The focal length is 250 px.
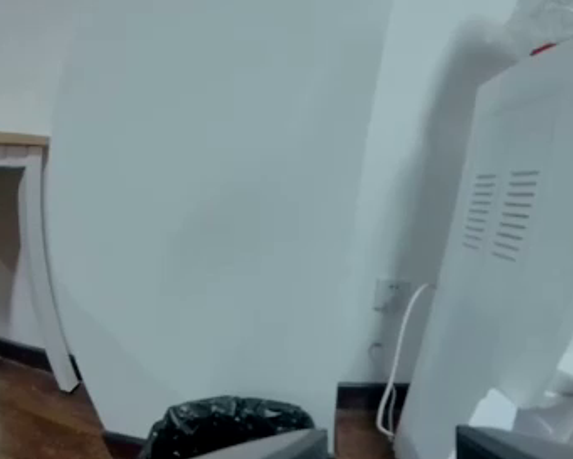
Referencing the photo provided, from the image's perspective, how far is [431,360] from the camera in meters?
0.347

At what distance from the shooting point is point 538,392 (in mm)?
132

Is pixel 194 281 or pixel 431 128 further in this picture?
pixel 431 128

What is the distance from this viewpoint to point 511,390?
0.527 ft

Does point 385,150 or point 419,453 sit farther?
point 385,150

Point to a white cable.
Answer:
(399, 347)

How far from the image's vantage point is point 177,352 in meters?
0.377

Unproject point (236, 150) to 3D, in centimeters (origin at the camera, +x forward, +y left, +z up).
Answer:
(34.1, 6.5, 9.9)

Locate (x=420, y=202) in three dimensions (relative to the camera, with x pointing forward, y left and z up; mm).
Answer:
(515, -287, 73)

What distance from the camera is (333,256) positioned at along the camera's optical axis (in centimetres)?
32.8

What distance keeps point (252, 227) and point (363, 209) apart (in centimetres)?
29.4

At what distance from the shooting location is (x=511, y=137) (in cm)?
25.1

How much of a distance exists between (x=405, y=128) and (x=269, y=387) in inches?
22.46

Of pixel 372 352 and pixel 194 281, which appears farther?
pixel 372 352

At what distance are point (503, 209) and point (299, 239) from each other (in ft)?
0.882

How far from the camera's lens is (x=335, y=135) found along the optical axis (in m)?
0.319

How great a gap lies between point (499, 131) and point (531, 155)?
8.2 cm

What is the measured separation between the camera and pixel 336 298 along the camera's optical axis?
0.332 m
